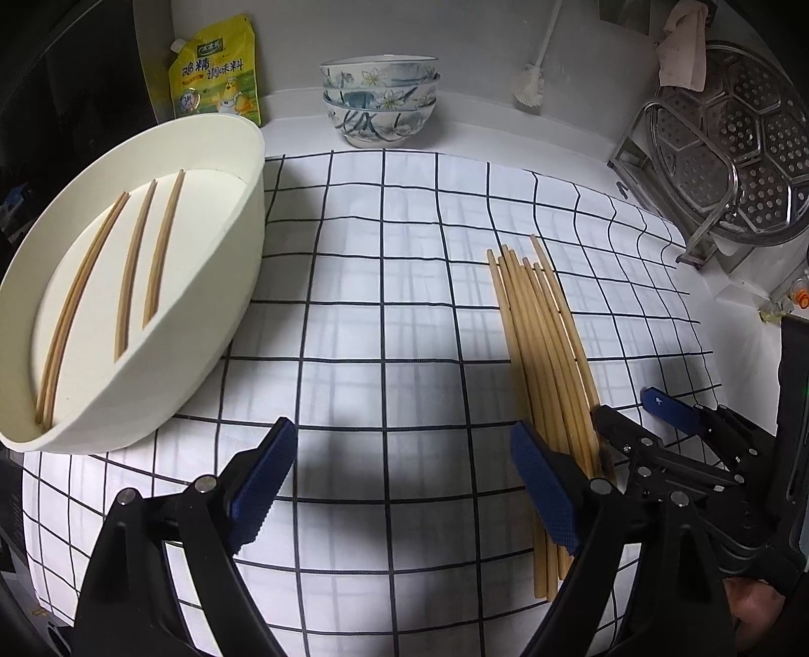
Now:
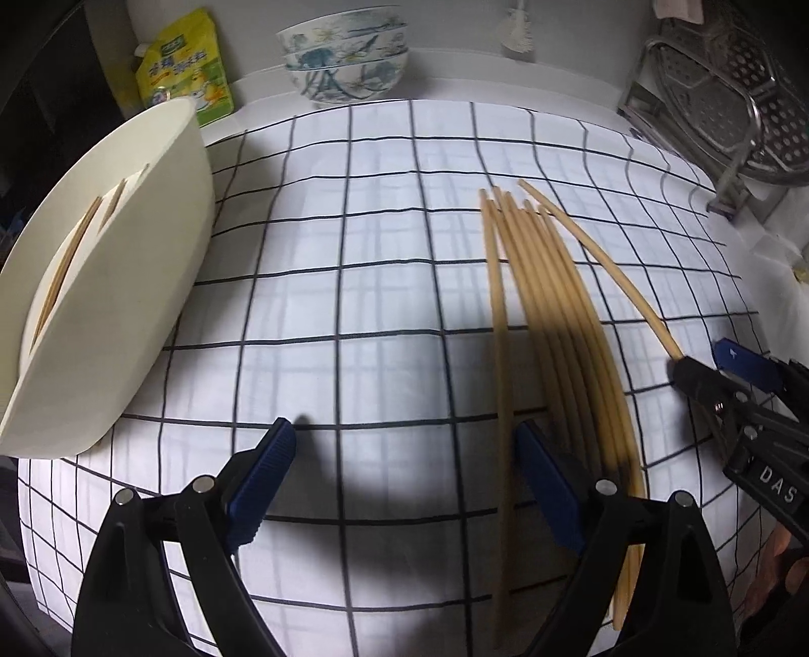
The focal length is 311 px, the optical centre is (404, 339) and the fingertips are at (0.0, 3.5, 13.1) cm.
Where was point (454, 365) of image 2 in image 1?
[469, 387]
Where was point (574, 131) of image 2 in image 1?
[569, 195]
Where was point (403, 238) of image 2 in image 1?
[431, 284]
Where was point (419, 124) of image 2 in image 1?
[442, 178]
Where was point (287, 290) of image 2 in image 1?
[338, 318]
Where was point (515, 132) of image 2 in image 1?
[520, 193]
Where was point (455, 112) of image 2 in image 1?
[472, 169]
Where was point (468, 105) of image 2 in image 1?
[485, 165]
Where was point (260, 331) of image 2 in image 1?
[317, 350]
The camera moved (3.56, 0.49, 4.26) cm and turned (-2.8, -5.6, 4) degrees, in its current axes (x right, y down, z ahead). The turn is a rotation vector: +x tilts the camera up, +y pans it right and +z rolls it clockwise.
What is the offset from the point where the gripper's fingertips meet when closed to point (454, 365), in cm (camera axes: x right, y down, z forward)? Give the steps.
In image 1: (469, 387)
Lens distortion: small
With the camera's turn undone = (469, 387) rotated by (2.8, 5.6, -4) degrees = (504, 367)
Shift in x = 504 − 454 = 50 px
Pixels from centre = 504 − 404 = 100 px
Depth = (focal length × move right − pixels from centre × move ahead) ÷ shift = (311 × 3.56 − 100 × 4.26) ÷ 50 = (1107.16 − 426) ÷ 50 = 681.16 ÷ 50 = 13.6 cm
Right of the camera = (x − centre x) × depth ÷ focal length = (454 − 404) × 13.6 ÷ 311 = 2.2 cm
Down from the camera = (y − centre y) × depth ÷ focal length = (365 − 339) × 13.6 ÷ 311 = 1.1 cm
From the fingertips = (right, down, depth) − fingertips = (2.2, 1.1, 13.6) − (0.0, 3.5, 13.1) = (2.2, -2.4, 0.5) cm
Between the fingers? no
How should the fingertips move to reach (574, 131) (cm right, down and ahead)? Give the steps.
In image 1: (569, 195)
Lens distortion: too large to triangulate
Depth ≈ 18.0 cm
Right of the camera ≈ 13.7 cm
Down from the camera ≈ -16.8 cm
From the fingertips = (right, down, depth) − fingertips = (13.7, -16.8, 18.0) − (0.0, 3.5, 13.1) = (13.7, -20.3, 4.9) cm
Between the fingers? no
